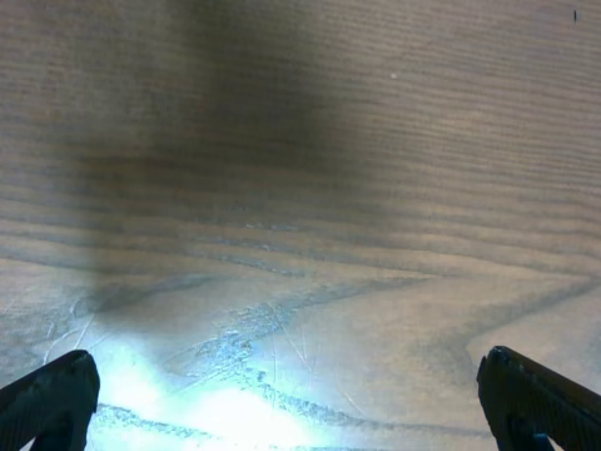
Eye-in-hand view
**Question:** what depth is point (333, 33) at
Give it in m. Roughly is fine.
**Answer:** Close to 0.19 meters.

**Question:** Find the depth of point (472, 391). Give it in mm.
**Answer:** Close to 212 millimeters.

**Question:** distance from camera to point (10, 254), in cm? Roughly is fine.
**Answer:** Estimated at 16 centimeters.

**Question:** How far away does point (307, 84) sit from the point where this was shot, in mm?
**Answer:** Its depth is about 189 millimeters.

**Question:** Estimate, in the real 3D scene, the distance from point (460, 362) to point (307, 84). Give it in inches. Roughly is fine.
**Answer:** Around 6 inches, point to point.

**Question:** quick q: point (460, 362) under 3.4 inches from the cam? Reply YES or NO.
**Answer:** NO.

